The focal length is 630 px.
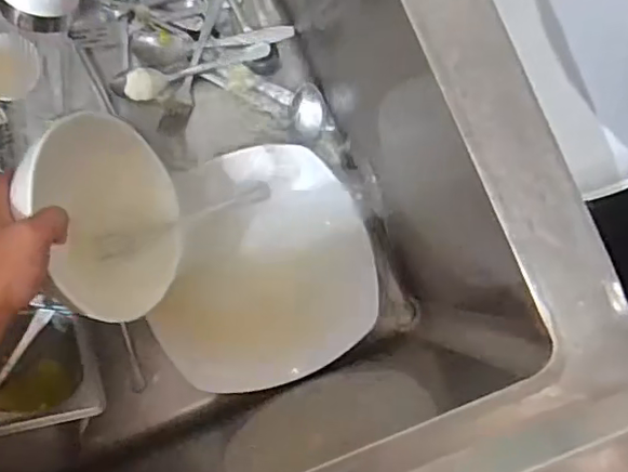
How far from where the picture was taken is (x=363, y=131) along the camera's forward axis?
2.224 ft

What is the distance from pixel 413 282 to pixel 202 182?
9.41 inches

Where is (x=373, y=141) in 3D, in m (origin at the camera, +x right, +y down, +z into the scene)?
(0.059, -0.098, 0.678)

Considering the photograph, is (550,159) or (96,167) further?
(96,167)

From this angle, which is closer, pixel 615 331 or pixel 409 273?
pixel 615 331

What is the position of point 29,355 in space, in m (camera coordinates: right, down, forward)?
(-0.289, 0.122, 0.602)

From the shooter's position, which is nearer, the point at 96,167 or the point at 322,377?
the point at 96,167

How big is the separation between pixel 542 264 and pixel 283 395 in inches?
12.93

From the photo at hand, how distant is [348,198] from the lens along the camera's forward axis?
2.129 ft

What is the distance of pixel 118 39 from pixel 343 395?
45.0cm

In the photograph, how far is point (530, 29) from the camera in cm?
52.9

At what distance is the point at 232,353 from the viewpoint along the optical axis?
0.634m

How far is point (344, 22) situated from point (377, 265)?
251mm

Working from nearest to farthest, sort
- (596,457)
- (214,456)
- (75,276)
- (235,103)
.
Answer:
(596,457) → (75,276) → (214,456) → (235,103)

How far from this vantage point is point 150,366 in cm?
63.8

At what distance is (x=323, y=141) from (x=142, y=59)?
0.215m

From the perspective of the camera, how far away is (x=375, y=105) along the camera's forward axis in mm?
675

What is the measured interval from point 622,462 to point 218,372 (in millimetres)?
369

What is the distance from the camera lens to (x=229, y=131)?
67.6cm

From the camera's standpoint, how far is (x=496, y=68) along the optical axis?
392mm

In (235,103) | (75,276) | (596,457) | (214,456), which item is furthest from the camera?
(235,103)

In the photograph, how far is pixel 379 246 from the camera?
65.2 cm

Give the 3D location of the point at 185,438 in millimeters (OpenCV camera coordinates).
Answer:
(-128, 201, 606)
